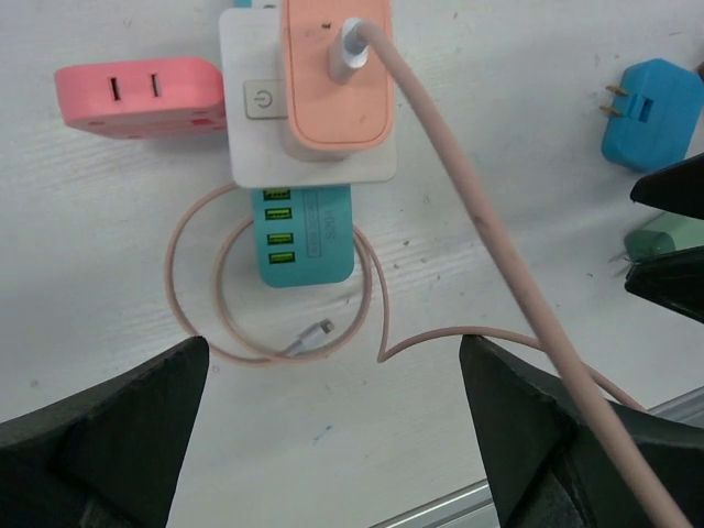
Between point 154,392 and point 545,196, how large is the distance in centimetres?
25.9

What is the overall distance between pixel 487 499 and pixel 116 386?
30.3 cm

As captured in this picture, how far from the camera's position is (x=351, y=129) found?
110 mm

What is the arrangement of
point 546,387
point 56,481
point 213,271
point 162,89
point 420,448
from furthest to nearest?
1. point 420,448
2. point 213,271
3. point 162,89
4. point 546,387
5. point 56,481

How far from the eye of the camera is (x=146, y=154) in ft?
0.721

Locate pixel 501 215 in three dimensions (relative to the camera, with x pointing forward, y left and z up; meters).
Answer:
(0.276, -0.091, 0.034)

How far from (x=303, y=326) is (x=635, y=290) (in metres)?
0.171

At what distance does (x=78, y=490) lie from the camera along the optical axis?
76 millimetres

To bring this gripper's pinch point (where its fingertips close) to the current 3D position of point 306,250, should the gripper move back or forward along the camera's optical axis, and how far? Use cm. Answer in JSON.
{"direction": "forward", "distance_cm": 6.5}

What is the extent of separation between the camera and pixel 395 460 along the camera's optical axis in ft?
0.957

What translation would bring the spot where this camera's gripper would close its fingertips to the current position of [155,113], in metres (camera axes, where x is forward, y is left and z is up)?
(0.001, 0.063, 0.078)

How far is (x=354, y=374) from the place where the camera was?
27.2 cm

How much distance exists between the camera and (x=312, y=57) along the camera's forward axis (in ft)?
0.345

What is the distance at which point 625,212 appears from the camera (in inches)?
11.79

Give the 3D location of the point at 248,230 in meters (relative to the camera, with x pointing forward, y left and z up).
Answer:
(0.239, 0.062, 0.021)

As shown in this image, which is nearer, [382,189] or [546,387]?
[546,387]

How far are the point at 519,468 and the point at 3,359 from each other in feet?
0.835

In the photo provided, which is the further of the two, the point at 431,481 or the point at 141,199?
the point at 431,481

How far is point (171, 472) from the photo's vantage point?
0.115m

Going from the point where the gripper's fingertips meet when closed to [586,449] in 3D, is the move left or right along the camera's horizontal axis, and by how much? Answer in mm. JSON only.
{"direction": "right", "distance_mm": 46}

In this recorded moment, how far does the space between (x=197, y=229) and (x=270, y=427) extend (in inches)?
5.05

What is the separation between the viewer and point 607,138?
0.279 meters

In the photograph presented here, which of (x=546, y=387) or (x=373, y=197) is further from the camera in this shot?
(x=373, y=197)

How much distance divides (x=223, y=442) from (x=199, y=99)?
0.201 m

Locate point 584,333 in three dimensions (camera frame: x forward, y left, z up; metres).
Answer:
(0.311, -0.165, -0.048)

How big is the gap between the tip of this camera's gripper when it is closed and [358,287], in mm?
114

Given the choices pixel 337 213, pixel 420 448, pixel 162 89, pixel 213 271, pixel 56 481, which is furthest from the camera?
pixel 420 448
